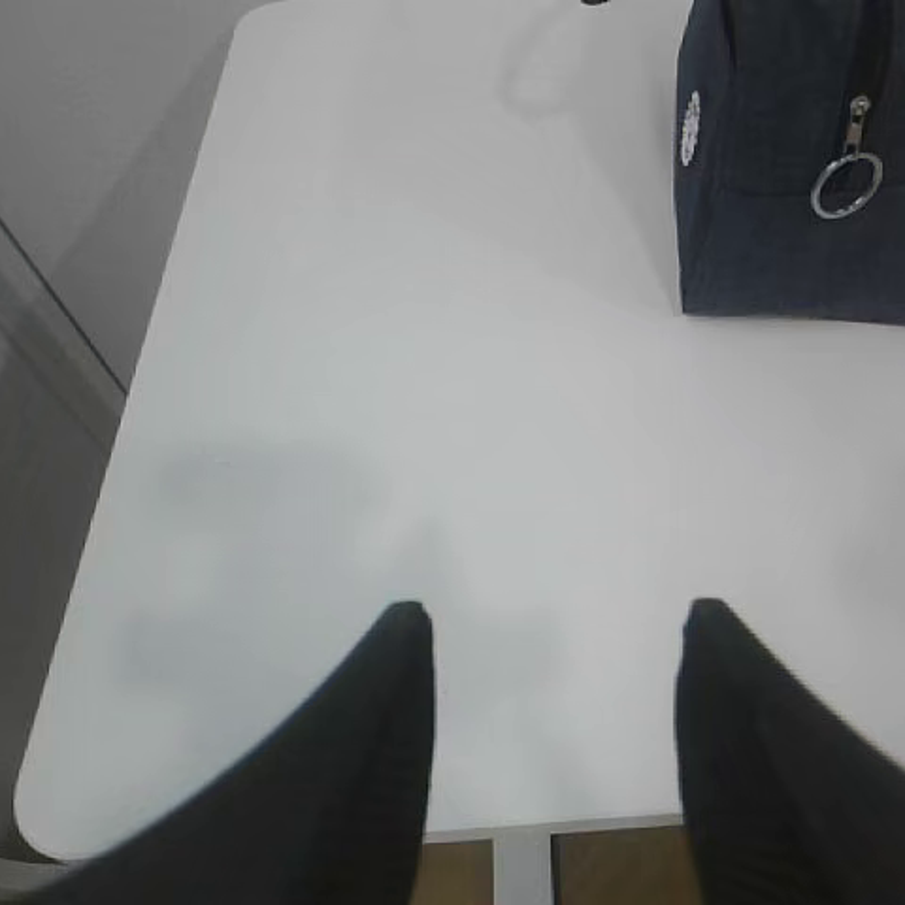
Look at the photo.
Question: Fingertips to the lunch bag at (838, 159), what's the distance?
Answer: ~31.9 cm.

